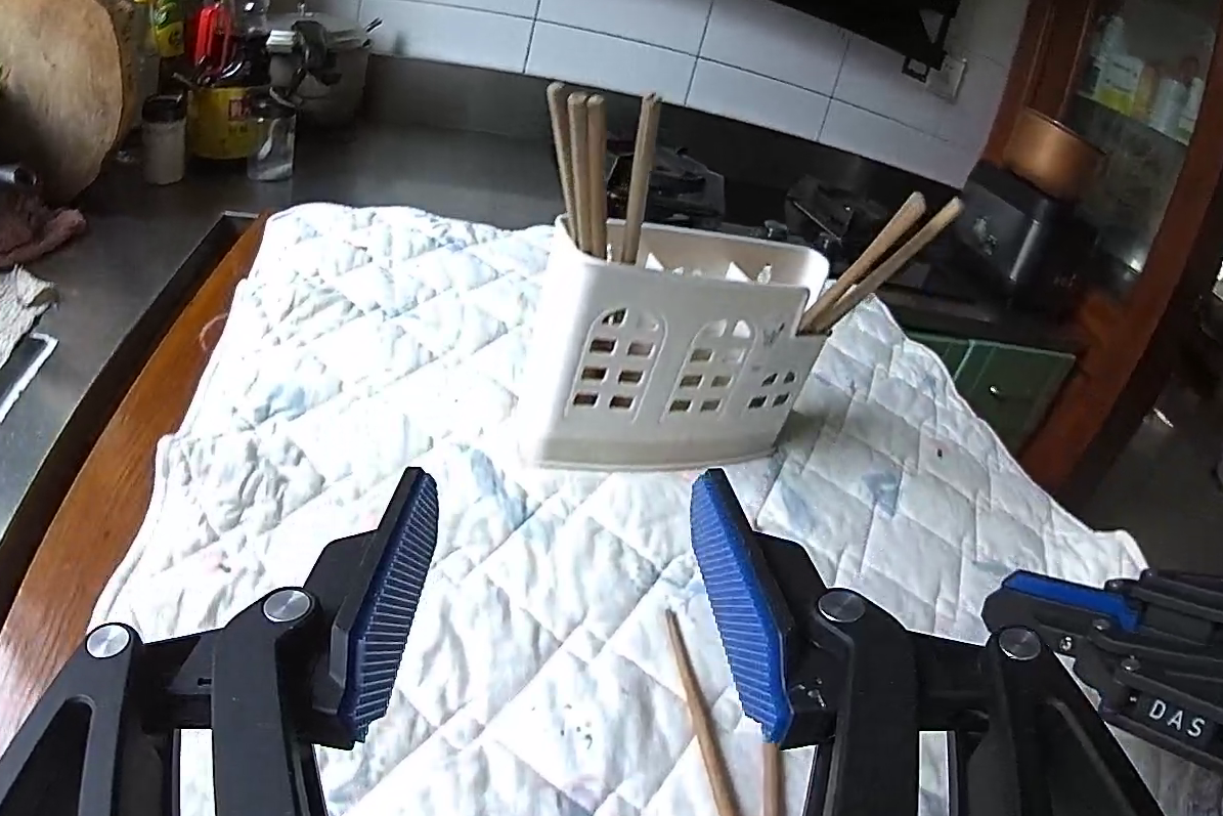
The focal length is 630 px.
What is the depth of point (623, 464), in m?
0.410
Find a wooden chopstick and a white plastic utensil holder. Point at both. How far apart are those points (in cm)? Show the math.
Wooden chopstick: pixel (913, 205), depth: about 28.8 cm
White plastic utensil holder: pixel (668, 367), depth: about 37.3 cm
Offset across the image: about 14.7 cm
Depth offset = 37.3 - 28.8 = 8.5 cm
Straight-line distance = sqrt(offset across the image^2 + depth offset^2) = sqrt(14.7^2 + 8.5^2) = 17.0 cm
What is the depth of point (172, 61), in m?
0.703
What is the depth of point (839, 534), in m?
0.392
